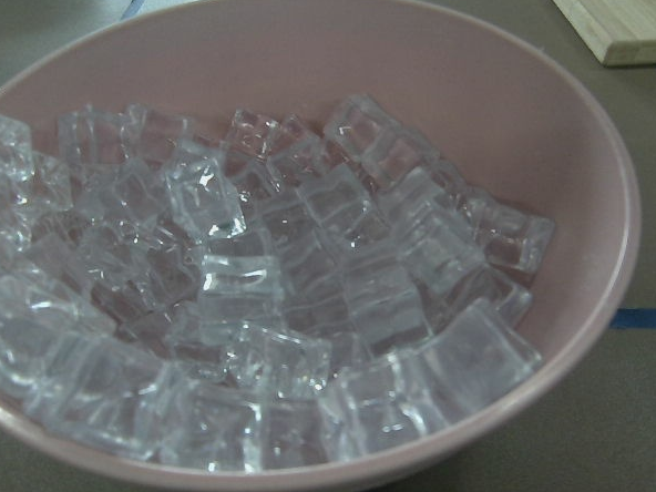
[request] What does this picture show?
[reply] A round container holding many clear, ice-like cubes sits on a greyish surface, with part of a wooden board at the top right and bits of blue tape-like stripe nearby.
[request] distance camera the ice located at (247, 300)
In cm, please.
[reply] approximately 16.1 centimetres
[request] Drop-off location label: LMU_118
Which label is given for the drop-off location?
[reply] The drop-off location label is LMU_118.
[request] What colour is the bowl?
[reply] The bowl is pink.
